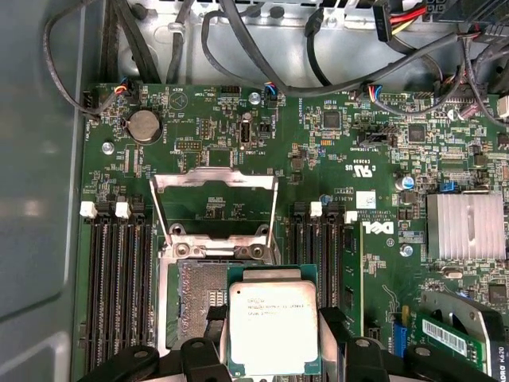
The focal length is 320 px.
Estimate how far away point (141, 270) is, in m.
0.196
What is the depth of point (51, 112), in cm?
17.4
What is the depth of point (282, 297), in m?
0.136
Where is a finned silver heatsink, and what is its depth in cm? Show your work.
Pixel: (465, 222)
Edge pixels: (465, 194), (467, 259)
Apparent span = sqrt((467 - 465)**2 + (259 - 194)**2) = 65 px
Actual span ~ 4.1 cm
Distance = focal length * actual span / apparent span = 320 * 4.1 / 65 = 20.2 cm
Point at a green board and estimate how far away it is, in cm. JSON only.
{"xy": [305, 139], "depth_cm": 20.9}
